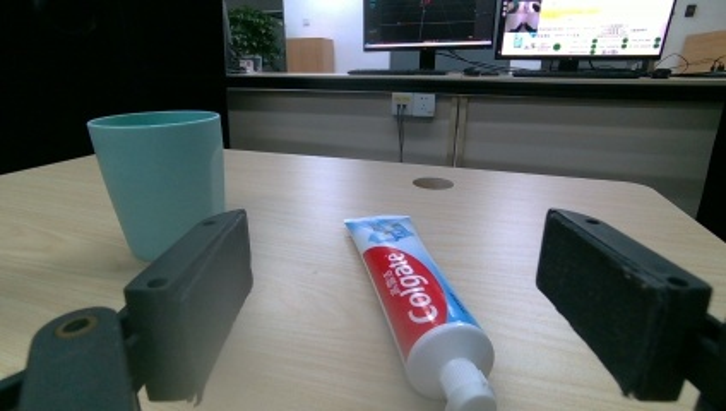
From where the picture was taken, the surface at (x=511, y=136) is about 1.39 m away.
Looking through the camera, the surface at (x=329, y=120) is about 1.54 m away.
The depth at the surface at (x=420, y=103) is 1.41 m.
Seen from the camera, the surface at (x=333, y=105) lies further off than the surface at (x=77, y=221) by about 1.17 m.
